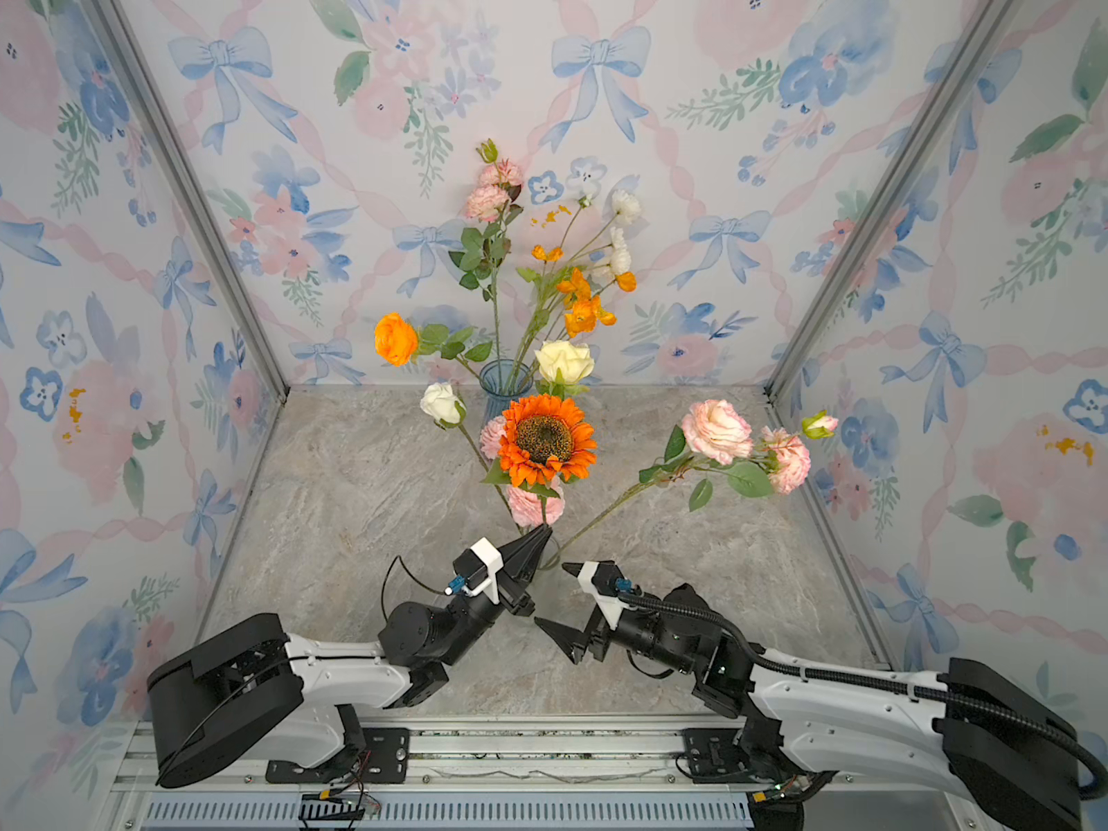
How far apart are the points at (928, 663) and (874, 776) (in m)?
0.382
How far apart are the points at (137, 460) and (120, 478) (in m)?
0.040
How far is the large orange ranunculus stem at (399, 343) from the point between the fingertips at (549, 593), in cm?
41.4
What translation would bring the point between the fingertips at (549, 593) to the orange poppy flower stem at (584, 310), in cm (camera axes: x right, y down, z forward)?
6.5, -43.0, 8.8
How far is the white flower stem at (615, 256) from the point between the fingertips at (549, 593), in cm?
55.5
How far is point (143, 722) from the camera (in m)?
0.793
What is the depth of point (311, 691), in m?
0.473
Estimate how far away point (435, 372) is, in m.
1.233
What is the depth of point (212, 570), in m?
0.987
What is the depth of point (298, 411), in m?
1.199
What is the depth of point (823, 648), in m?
0.862
